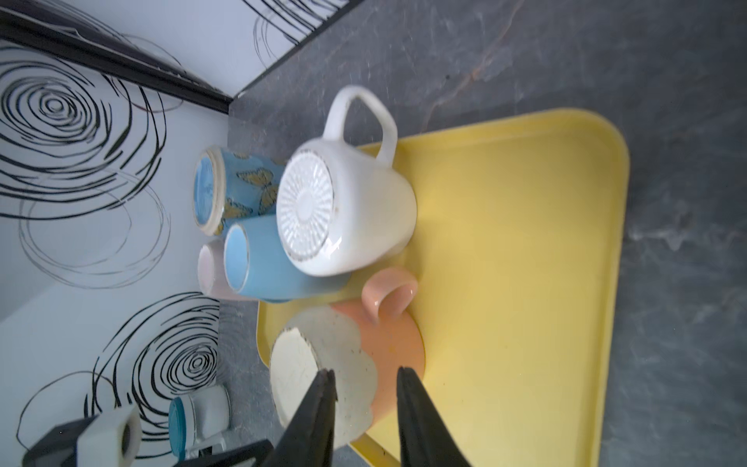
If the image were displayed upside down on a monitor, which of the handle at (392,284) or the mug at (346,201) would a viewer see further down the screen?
the mug
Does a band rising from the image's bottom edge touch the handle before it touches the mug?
yes
